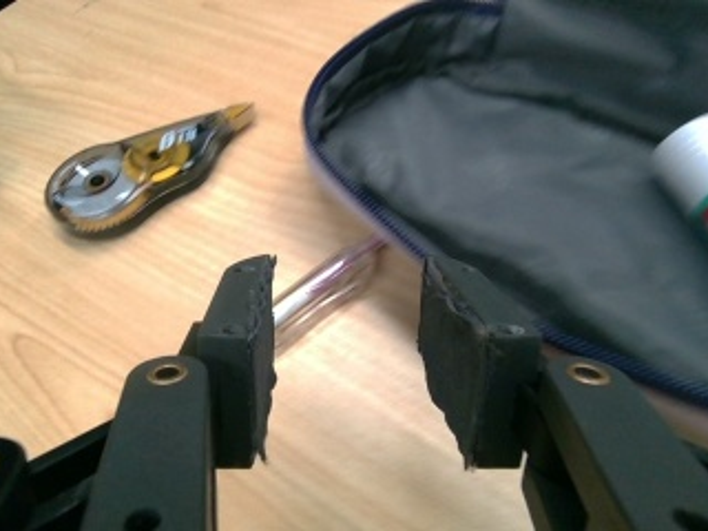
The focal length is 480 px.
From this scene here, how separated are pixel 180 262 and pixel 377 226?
87 millimetres

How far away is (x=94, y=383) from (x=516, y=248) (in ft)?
0.50

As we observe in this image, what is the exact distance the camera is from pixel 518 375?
0.08 metres

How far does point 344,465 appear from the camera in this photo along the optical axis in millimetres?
141

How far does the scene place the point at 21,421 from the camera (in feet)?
0.51

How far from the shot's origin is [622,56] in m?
0.19

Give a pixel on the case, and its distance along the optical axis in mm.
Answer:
[505, 167], 189 mm

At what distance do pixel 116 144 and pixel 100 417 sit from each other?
12.1cm

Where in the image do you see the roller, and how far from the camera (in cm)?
(133, 167), 20.0 cm

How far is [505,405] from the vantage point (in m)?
0.08

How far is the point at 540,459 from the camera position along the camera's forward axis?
72mm

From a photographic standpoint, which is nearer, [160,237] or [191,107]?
[160,237]

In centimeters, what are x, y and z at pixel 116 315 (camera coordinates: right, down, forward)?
(-9.1, 1.9, 17.6)

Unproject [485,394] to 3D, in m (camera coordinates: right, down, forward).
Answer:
(0.020, 0.020, 0.076)

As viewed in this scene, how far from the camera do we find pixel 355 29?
26.8 cm

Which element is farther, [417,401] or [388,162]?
[388,162]

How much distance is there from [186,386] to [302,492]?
0.290ft

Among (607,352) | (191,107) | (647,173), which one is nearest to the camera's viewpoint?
(607,352)

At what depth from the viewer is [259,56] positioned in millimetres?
264
